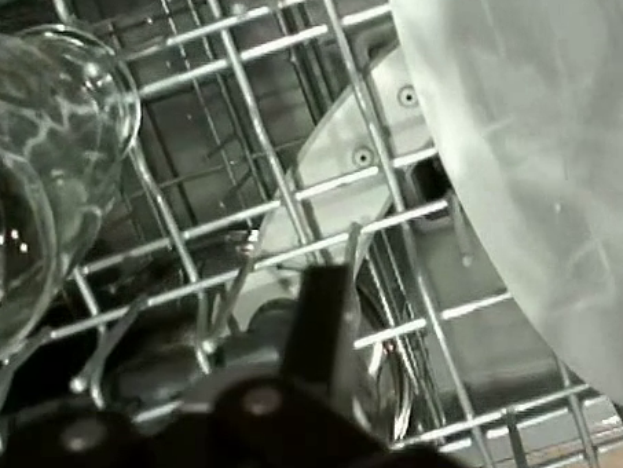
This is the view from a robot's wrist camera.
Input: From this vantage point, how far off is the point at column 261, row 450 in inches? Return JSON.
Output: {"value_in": 4.3}
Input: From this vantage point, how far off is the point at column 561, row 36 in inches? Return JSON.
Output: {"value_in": 10.4}
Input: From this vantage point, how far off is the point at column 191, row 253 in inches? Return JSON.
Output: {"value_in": 16.9}
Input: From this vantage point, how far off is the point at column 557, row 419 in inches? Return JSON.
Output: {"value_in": 16.4}
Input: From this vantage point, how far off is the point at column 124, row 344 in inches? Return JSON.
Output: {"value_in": 16.9}
